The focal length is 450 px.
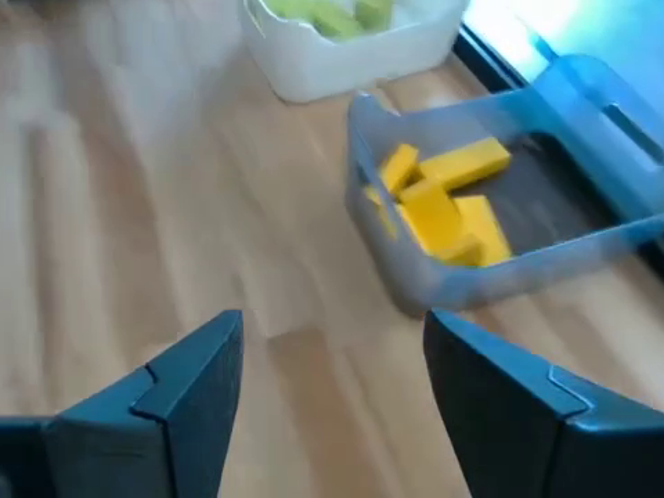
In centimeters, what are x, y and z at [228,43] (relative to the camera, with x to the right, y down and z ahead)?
(-10.3, -20.5, 44.0)

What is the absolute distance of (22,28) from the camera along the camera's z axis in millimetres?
421

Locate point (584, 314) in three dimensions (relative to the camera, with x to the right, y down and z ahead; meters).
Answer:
(0.171, 0.045, 0.319)

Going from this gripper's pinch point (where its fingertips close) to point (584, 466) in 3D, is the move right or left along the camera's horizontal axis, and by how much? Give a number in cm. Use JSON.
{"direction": "right", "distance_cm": 3.0}

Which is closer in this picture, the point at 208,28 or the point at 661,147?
the point at 661,147

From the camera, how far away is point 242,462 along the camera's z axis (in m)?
0.244

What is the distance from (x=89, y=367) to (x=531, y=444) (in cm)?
26.3

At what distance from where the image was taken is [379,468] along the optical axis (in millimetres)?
252

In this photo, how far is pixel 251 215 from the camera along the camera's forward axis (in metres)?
0.333

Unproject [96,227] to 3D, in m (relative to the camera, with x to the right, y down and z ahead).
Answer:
(-0.171, -0.016, 0.311)

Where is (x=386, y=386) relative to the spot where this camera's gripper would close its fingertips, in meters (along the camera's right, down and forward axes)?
(0.031, 0.065, 0.168)

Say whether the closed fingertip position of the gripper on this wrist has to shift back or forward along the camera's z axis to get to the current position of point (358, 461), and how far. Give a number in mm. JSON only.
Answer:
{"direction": "forward", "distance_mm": 143}

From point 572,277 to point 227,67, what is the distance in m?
0.343

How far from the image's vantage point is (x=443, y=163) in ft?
1.147

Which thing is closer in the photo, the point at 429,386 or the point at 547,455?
the point at 547,455

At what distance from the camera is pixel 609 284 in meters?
0.334

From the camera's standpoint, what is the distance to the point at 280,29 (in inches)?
13.45

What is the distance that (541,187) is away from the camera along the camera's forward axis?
379mm

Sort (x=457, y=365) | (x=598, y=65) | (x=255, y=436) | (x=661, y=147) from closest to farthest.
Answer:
1. (x=457, y=365)
2. (x=255, y=436)
3. (x=661, y=147)
4. (x=598, y=65)

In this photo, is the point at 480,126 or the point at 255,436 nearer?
the point at 255,436

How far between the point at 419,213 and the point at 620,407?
25.4cm

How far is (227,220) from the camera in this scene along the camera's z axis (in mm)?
327

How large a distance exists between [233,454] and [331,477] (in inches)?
2.20

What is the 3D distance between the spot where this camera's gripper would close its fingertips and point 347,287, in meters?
0.202

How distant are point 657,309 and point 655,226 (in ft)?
0.278

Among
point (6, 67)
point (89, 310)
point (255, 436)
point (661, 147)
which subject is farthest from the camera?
point (6, 67)

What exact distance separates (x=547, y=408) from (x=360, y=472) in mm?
211
